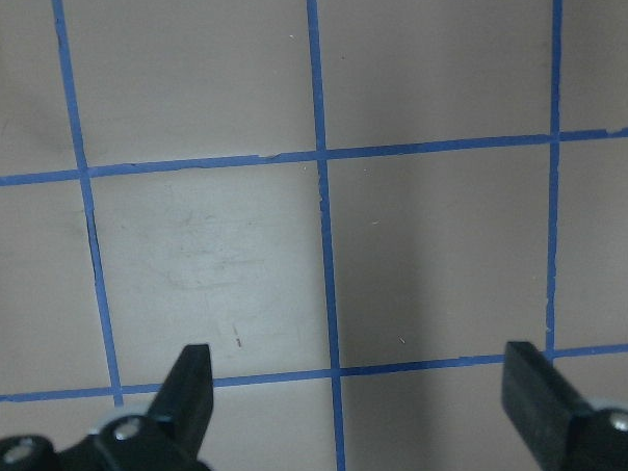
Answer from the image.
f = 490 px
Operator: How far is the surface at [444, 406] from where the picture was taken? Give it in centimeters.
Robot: 55.0
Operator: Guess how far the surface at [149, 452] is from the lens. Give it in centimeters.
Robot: 9.2
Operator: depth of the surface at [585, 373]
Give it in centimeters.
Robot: 54.7
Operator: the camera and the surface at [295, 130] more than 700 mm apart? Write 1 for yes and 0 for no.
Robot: 0
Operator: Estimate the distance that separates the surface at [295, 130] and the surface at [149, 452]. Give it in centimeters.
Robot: 42.0
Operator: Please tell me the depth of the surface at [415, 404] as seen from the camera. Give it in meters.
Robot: 0.549
